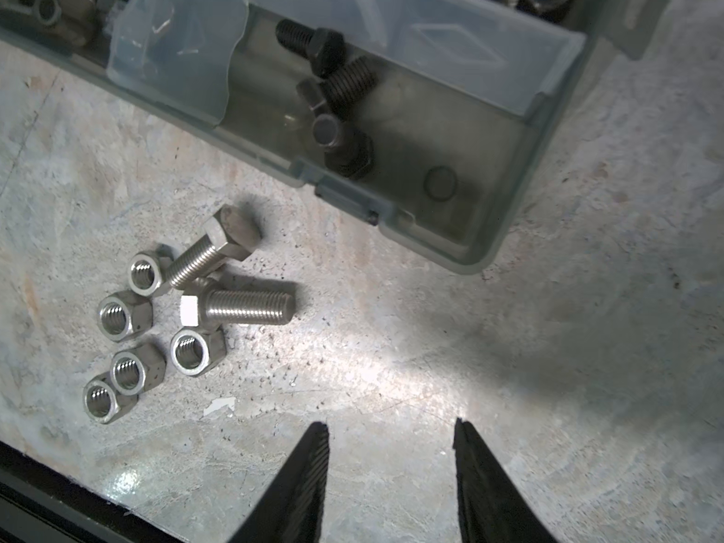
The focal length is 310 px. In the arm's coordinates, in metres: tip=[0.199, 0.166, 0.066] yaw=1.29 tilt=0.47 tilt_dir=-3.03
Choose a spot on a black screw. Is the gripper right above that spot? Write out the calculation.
Black screw: at (318, 43)
Going straight down, the gripper lands at: (407, 365)
Offset right in the image ≈ -0.035 m
Offset up in the image ≈ 0.136 m
Image right, in the arm's axes = (cos(yaw), sin(yaw)) = (cos(1.29), sin(1.29)) = (0.277, 0.961)
Image up, in the arm's axes = (-sin(yaw), cos(yaw)) = (-0.961, 0.277)
Move = offset right · image right + offset up · image up = -0.035 · (0.277, 0.961) + 0.136 · (-0.961, 0.277) = (-0.140, 0.004) m
Goal = tip + move = (0.199, 0.166) + (-0.140, 0.004) = (0.059, 0.170) m
Length of the move = √((-0.140)² + 0.004²) = 0.140 m
Lined up (within 0.02 m)? 0.140 ≥ 0.02, so no
